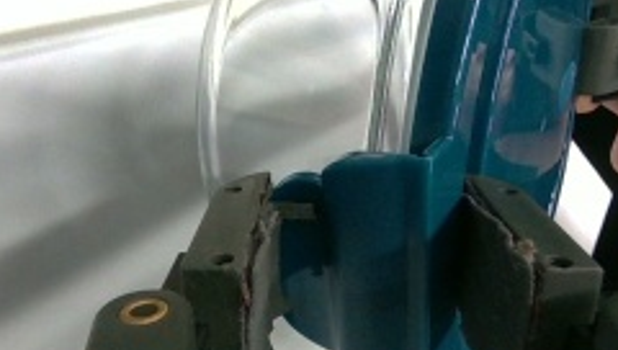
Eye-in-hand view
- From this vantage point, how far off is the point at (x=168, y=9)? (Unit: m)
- 0.269 meters
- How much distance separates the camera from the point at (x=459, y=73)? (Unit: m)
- 0.096 meters
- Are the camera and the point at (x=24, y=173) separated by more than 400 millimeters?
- No
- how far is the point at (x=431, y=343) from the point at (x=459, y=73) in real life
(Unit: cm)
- 4.7 centimeters
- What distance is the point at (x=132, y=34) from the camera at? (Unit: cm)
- 25.2 centimeters
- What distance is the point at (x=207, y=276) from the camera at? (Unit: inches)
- 2.9 inches
